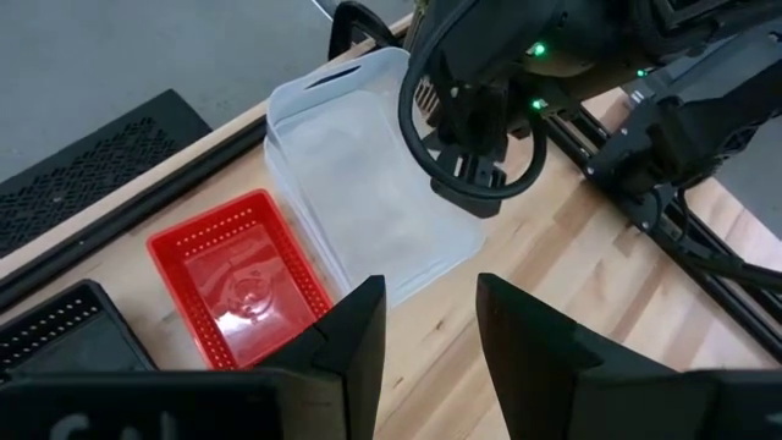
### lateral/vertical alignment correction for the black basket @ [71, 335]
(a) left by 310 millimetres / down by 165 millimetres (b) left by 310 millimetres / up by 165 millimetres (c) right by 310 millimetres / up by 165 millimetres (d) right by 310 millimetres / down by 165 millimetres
(a)

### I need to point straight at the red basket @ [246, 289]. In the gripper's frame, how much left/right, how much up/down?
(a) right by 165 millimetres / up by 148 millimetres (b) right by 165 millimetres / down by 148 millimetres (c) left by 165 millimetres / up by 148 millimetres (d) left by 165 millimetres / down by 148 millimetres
(d)

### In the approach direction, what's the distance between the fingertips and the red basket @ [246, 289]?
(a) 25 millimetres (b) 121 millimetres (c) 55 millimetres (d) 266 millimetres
(d)

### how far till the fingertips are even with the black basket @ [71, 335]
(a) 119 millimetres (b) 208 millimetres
(b)

